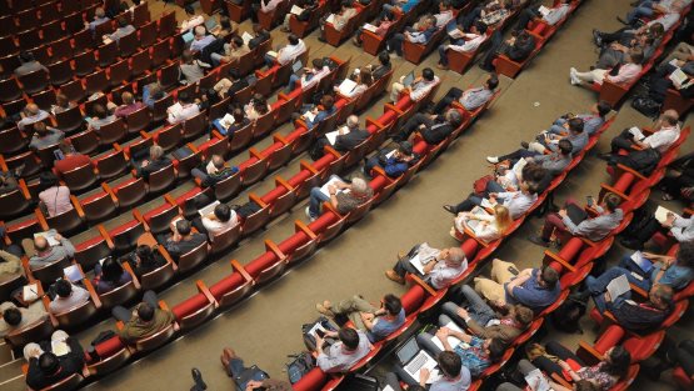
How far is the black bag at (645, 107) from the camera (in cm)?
552.0
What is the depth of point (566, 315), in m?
3.916
